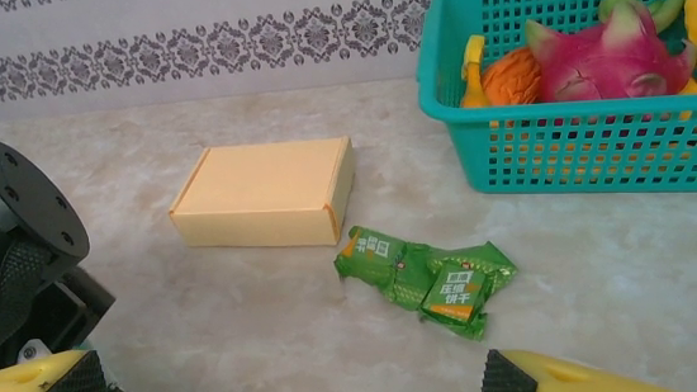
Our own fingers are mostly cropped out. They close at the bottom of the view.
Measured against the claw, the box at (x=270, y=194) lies left.
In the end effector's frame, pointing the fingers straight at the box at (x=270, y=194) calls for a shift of 0.7 inches to the left and 4.8 inches down.
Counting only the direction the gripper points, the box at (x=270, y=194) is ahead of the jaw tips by 12.6 inches.
